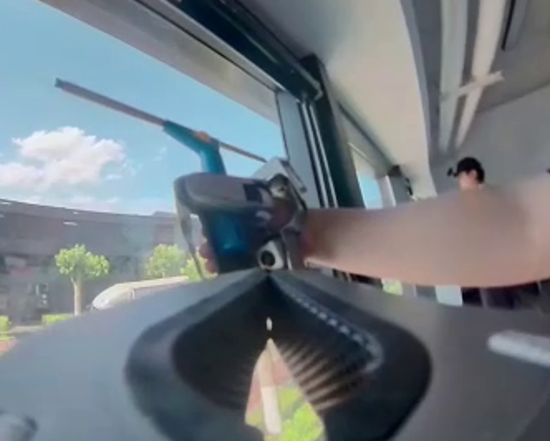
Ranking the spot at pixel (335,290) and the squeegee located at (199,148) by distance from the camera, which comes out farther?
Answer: the squeegee located at (199,148)
